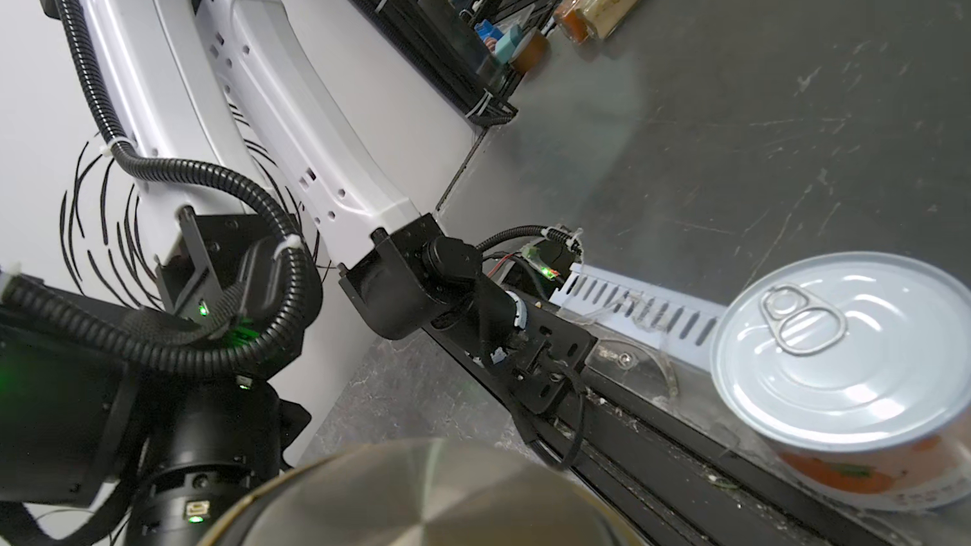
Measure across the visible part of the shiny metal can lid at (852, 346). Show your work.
Actual span: about 7.3 cm
Opposite edges: (852, 252), (852, 451)
Span in the image = 451 - 252 = 199 px
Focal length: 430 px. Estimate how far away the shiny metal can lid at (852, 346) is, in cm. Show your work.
Distance = focal length * actual span / span in the image = 430 * 7.3 / 199 = 15.8 cm
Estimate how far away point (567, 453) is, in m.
0.30
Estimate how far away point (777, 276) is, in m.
0.18
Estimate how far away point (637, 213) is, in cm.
34.7
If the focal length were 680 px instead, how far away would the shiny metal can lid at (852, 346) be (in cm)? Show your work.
Distance = focal length * actual span / span in the image = 680 * 7.3 / 199 = 24.9 cm
